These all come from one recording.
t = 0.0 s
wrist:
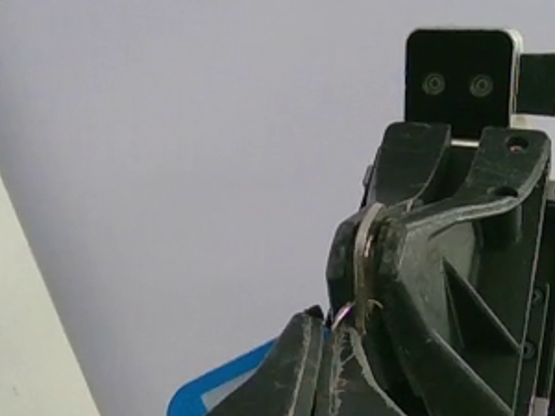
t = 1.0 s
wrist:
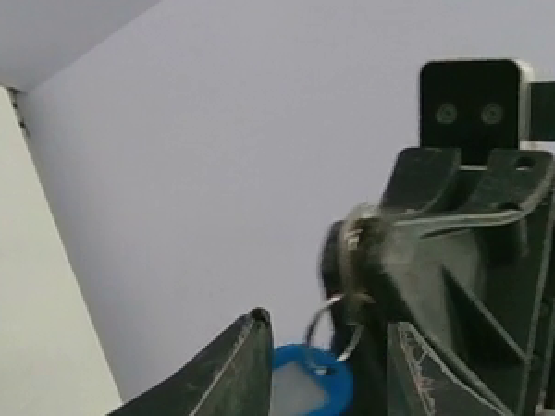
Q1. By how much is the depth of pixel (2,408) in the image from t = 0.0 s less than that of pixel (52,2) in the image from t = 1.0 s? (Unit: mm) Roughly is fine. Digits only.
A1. 180

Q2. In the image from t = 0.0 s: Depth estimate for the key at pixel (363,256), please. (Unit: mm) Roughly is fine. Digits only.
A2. 147

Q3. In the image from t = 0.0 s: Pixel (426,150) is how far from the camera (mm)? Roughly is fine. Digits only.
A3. 235

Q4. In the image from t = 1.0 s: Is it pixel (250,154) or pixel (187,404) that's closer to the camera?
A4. pixel (187,404)

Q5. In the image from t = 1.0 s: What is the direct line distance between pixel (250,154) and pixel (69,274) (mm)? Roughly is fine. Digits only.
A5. 256

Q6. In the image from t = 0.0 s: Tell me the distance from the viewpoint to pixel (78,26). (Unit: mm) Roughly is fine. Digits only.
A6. 907

